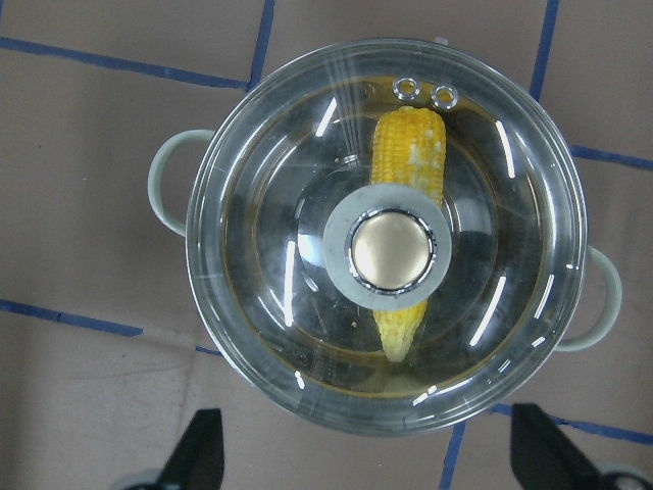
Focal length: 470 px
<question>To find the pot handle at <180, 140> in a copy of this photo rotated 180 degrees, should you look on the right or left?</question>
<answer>right</answer>
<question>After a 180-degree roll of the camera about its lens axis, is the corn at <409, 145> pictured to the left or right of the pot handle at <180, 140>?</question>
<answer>left</answer>
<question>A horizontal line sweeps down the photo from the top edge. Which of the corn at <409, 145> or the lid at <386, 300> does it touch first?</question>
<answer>the corn</answer>
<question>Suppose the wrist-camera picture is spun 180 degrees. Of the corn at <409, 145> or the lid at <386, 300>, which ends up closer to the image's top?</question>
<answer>the lid</answer>
